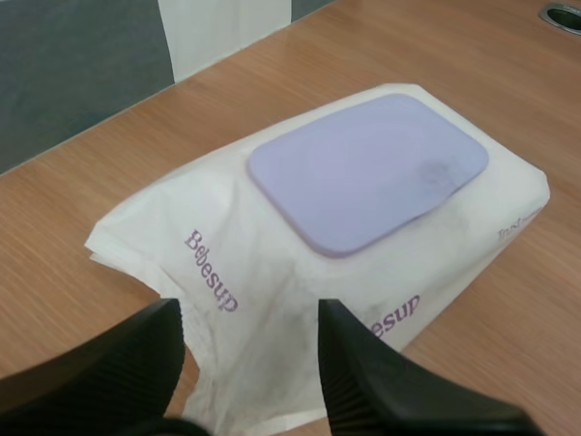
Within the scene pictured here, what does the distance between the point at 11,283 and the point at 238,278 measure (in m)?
0.133

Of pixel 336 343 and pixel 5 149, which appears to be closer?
pixel 336 343

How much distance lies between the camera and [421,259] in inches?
5.97

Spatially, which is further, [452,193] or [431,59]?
[431,59]

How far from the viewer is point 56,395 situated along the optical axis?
61 millimetres

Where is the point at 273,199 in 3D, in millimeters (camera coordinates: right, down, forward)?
(-7, -8, 155)

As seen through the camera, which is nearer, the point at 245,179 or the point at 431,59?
the point at 245,179

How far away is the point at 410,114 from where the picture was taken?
195 mm

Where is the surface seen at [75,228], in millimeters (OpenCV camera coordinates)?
(-124, 6, 215)

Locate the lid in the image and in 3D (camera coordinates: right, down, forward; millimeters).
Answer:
(366, 169), at (34, -21, 166)

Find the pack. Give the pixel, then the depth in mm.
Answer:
(264, 275), 142 mm

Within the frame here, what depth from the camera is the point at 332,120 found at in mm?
189

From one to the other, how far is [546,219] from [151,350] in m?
0.281

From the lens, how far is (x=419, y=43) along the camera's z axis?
1.296ft

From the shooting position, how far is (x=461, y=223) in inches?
6.47

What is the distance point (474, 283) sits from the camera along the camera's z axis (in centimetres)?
22.9

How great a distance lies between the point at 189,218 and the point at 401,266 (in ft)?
0.284

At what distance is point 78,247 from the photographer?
0.685ft

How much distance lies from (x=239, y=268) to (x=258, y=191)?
3.4 centimetres
